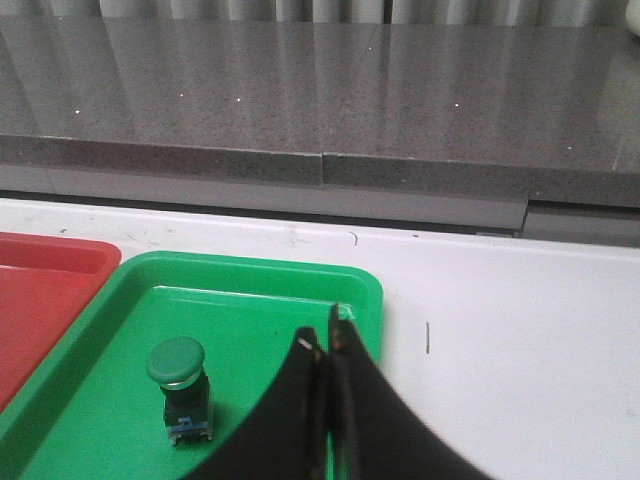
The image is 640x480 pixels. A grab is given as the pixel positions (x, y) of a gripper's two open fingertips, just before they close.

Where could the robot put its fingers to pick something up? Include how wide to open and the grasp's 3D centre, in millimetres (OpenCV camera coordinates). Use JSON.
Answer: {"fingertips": [[137, 401], [224, 372]], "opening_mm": 60, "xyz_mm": [-94, 110, 345]}

